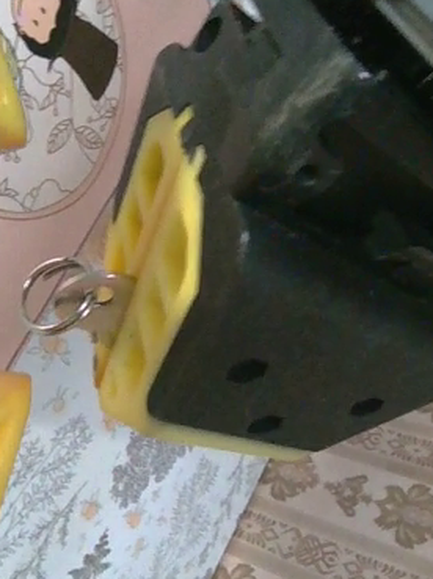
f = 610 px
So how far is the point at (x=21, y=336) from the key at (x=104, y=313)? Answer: 14.6 centimetres
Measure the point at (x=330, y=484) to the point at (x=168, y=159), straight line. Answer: 63.1 centimetres
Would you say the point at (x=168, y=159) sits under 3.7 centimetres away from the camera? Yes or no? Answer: no
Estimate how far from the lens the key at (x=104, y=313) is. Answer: 10.6 centimetres
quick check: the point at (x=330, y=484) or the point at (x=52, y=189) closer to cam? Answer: the point at (x=52, y=189)
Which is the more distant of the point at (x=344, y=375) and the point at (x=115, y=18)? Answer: the point at (x=115, y=18)
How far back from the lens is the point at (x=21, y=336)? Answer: 24.1 centimetres
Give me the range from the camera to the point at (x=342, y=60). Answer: 5.9 centimetres
